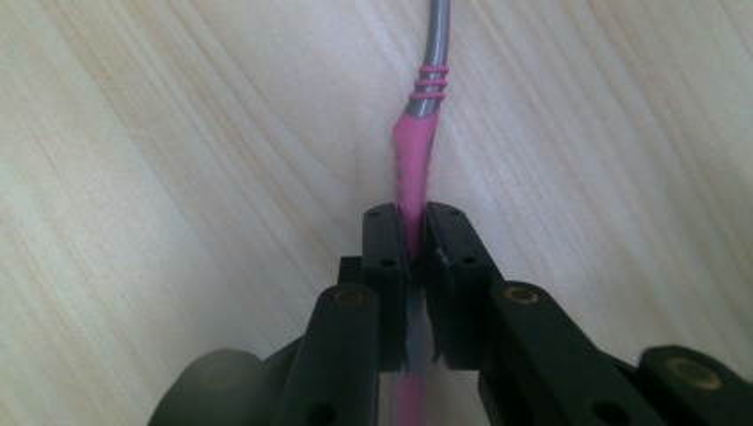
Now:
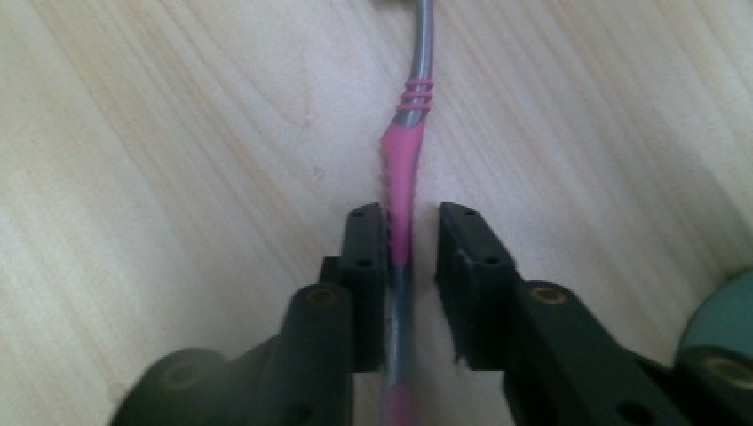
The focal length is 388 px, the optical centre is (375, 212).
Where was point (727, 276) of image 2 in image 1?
out of view
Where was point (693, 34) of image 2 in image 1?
out of view
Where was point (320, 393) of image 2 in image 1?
on the gripper
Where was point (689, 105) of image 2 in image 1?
out of view
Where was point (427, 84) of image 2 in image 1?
moved
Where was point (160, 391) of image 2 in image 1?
on the gripper
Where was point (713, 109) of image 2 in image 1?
out of view
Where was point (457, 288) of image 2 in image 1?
on the gripper
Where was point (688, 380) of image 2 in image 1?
on the gripper
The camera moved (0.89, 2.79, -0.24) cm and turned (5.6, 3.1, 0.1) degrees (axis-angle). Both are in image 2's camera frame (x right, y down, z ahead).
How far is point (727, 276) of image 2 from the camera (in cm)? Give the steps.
Match in image 1: out of view, so can't triangulate
Depth ≈ 11.4 cm
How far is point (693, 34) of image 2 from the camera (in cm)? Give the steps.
Match in image 1: out of view, so can't triangulate
Depth ≈ 11.6 cm
